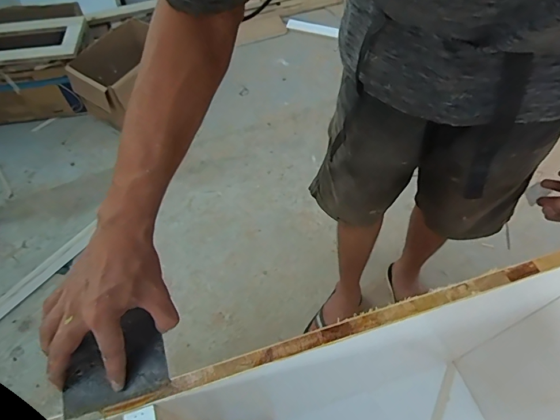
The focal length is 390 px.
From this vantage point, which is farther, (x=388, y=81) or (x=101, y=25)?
(x=101, y=25)

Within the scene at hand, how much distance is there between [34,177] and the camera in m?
1.405

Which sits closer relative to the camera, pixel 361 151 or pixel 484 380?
pixel 361 151

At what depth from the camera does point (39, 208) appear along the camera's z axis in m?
1.306

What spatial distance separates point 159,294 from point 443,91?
1.305 ft

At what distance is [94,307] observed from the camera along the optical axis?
344 mm

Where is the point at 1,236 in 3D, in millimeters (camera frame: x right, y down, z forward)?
(-944, 90, 1253)

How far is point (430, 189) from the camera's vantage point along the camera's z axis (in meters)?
0.725

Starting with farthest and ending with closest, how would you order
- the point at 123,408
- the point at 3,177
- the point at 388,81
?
1. the point at 3,177
2. the point at 388,81
3. the point at 123,408

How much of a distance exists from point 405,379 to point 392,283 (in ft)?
0.836

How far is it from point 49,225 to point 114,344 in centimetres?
110.5

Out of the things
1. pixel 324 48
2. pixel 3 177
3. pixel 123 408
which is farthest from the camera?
pixel 324 48

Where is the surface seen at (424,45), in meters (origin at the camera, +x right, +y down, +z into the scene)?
(0.161, -0.185, 0.450)

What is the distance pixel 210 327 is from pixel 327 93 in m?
1.085

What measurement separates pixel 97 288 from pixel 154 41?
231mm

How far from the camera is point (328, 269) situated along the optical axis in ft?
3.996

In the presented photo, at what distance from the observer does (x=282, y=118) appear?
160.8 centimetres

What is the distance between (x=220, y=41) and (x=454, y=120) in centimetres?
32.0

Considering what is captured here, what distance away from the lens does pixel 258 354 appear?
40.7 centimetres

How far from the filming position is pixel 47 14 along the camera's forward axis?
4.965ft

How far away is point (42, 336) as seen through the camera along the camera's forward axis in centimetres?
36.6

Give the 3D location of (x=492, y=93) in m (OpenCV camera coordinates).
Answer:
(0.239, -0.132, 0.459)

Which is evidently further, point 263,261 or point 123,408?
point 263,261
